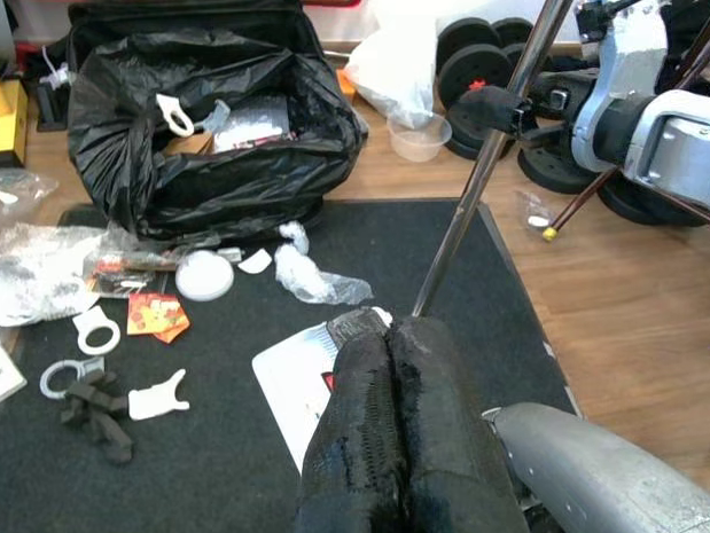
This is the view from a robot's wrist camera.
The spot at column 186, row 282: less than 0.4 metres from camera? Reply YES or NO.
NO
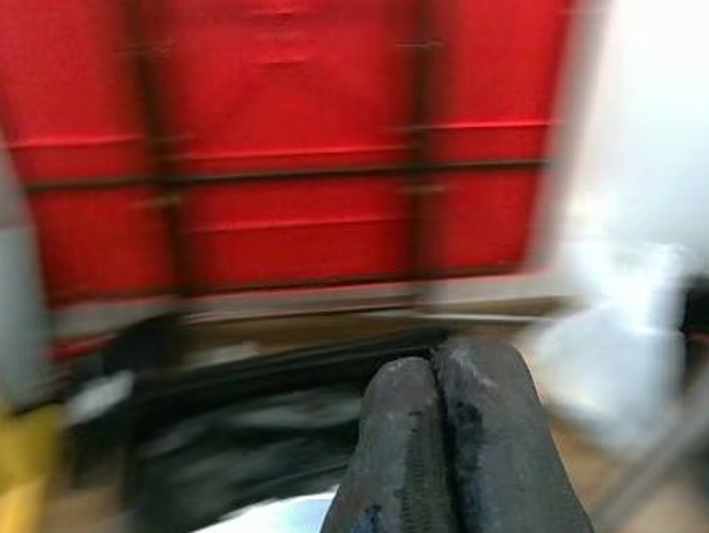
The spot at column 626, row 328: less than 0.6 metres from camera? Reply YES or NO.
NO
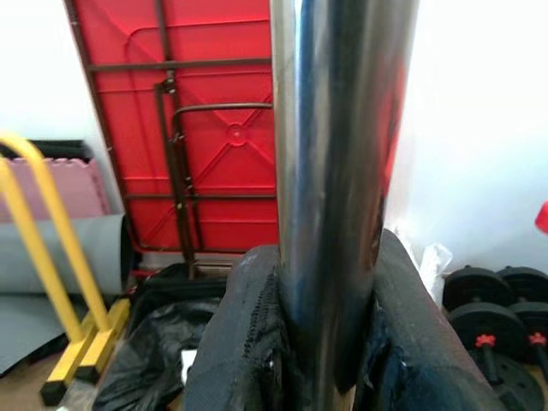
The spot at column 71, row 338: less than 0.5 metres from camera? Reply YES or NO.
NO
